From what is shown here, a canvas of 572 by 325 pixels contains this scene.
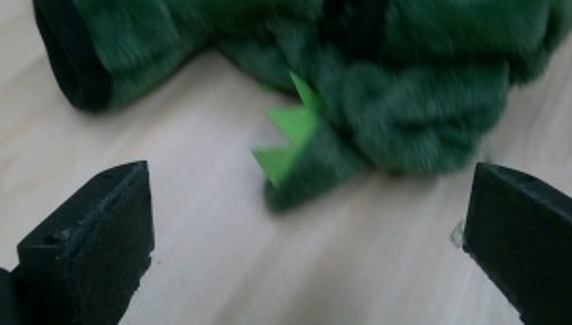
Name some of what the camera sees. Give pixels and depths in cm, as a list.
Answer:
- garment (403, 74): 14.1 cm

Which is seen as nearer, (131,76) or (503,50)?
(503,50)

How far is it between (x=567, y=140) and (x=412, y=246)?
0.089 metres

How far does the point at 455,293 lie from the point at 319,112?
0.260 feet

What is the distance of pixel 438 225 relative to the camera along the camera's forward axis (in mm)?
156

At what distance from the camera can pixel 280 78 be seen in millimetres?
173

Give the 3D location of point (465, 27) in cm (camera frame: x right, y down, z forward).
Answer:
(5.6, -4.2, 12.9)

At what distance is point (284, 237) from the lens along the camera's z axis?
150mm

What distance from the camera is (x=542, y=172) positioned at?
0.170 meters

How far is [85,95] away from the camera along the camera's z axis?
15.6cm

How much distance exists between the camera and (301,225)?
0.500 ft

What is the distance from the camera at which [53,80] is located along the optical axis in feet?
0.588

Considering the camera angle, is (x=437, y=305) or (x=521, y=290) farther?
(x=437, y=305)

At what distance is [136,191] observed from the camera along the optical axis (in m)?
0.081

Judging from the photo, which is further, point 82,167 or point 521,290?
point 82,167

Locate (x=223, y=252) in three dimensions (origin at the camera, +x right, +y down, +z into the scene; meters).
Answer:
(-0.022, 0.032, 0.146)

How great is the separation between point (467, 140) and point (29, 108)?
0.175m

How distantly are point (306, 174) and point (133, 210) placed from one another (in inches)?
2.88
